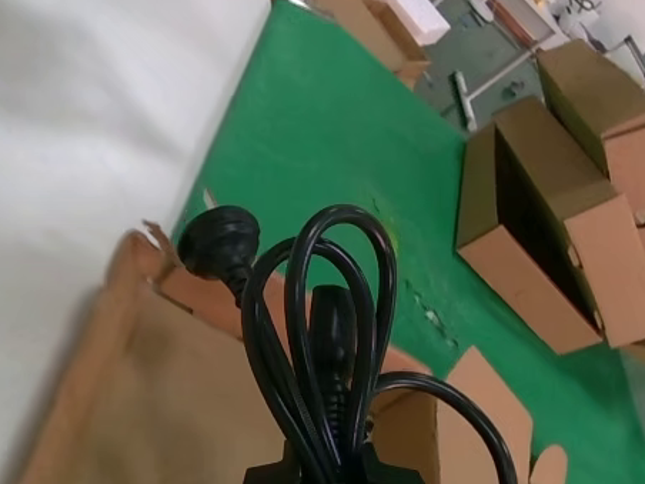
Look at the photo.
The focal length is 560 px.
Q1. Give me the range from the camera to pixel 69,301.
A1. 28.3 centimeters

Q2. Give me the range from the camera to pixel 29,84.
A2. 33.7 centimeters

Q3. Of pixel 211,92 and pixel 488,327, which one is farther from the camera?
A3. Pixel 488,327

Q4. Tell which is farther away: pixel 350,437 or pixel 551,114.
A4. Pixel 551,114

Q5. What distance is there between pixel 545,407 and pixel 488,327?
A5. 9.5 centimeters

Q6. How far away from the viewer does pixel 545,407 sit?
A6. 54.9 centimeters

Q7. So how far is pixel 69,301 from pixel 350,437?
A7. 19.8 centimeters

